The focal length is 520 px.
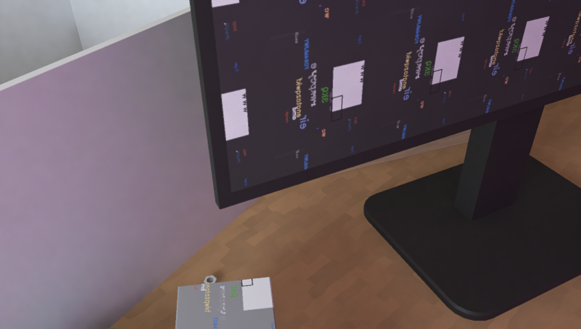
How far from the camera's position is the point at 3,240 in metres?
0.311

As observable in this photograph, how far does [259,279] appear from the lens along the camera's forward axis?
0.356 meters

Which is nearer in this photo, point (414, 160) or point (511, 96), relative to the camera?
point (511, 96)

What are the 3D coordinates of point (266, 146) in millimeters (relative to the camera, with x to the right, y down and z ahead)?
(-15, -11, 322)

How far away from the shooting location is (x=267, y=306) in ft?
1.108

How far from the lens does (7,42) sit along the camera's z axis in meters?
0.569

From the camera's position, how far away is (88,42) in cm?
63.6

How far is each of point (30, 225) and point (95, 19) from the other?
0.353m

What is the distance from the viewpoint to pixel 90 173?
349 millimetres

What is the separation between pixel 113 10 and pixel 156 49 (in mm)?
254

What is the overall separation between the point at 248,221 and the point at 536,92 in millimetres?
285

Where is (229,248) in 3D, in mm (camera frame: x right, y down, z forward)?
(-57, 79, 488)

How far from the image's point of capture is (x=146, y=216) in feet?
1.348

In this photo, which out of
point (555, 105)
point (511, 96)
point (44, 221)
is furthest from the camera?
point (555, 105)

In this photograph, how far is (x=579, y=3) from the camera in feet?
1.262

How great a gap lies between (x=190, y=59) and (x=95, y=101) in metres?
0.087

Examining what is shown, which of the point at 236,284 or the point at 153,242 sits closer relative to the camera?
the point at 236,284

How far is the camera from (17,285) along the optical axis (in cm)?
33.0

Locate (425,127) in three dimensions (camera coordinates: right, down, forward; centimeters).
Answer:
(9.9, -2.7, 38.0)

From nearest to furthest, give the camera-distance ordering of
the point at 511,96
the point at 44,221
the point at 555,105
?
1. the point at 44,221
2. the point at 511,96
3. the point at 555,105

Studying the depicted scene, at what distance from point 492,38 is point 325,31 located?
139 mm

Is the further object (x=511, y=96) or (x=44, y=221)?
(x=511, y=96)

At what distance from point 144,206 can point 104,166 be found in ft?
0.192
